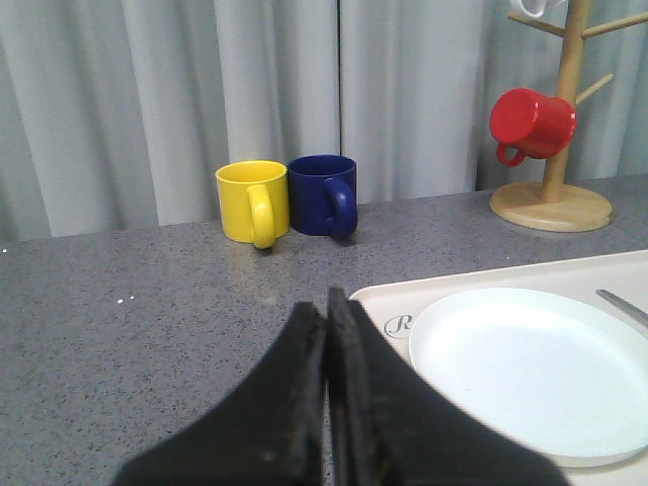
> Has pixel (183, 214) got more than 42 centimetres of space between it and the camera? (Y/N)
Y
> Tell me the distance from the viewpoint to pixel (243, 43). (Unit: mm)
610 millimetres
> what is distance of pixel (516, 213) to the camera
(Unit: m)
0.637 metres
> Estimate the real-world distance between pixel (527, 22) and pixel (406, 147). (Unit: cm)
21.5 centimetres
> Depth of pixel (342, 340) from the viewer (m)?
0.097 metres
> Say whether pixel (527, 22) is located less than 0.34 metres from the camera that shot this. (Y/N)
N
